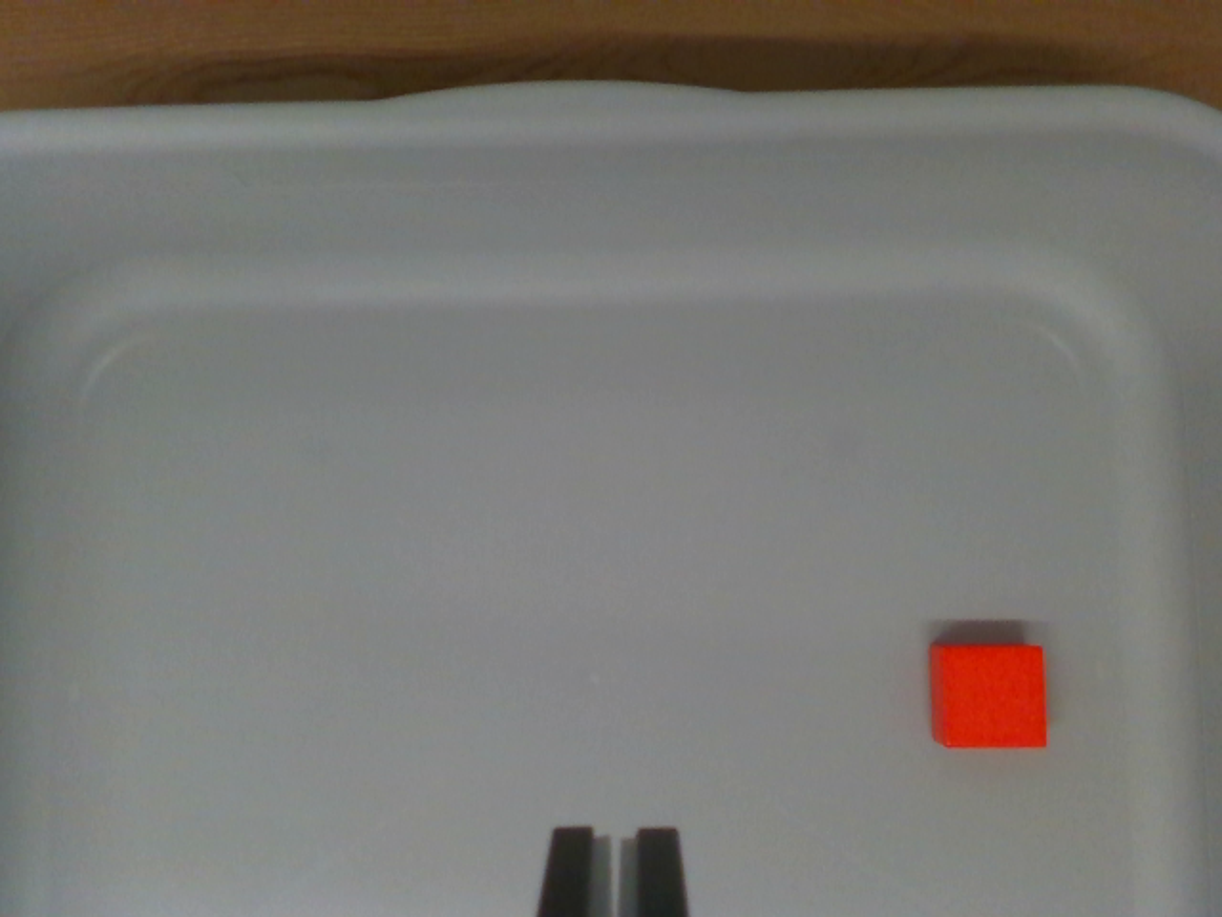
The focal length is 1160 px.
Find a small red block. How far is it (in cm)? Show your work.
Location: (988, 694)
Edge pixels: (932, 696), (1045, 696)
Span in the image = 1045 − 932 = 113 px
True span ≈ 4.7 cm
Distance from the camera = focal length × true span ÷ span in the image = 1160 × 4.7 ÷ 113 = 48.2 cm
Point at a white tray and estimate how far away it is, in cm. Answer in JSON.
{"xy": [611, 174], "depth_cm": 48.2}
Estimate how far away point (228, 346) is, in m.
0.548
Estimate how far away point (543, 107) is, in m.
0.435
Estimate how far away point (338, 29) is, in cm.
56.2
